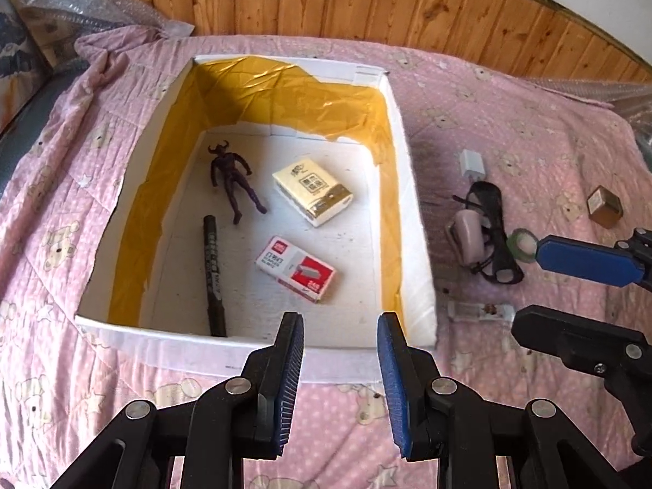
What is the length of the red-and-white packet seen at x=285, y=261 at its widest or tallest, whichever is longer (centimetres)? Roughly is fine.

7

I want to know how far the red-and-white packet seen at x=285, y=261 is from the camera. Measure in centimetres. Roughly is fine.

31

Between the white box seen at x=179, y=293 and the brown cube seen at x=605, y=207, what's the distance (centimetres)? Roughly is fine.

60

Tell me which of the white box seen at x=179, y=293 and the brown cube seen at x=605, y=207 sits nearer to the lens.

white box

